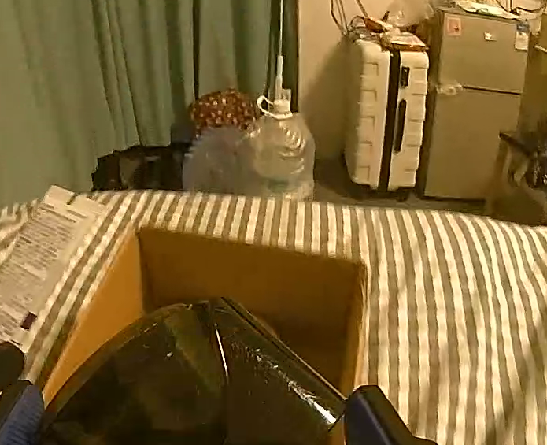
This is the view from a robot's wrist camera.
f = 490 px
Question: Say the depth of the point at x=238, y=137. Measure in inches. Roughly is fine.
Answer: 79 inches.

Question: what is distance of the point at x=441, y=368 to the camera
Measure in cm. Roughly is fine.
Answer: 38 centimetres.

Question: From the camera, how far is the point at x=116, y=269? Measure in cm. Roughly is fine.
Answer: 35 centimetres.

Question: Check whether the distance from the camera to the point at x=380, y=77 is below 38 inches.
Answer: Nope.

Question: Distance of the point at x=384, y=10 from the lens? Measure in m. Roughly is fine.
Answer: 1.98 metres.

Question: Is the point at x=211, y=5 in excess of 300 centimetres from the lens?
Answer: Nope.

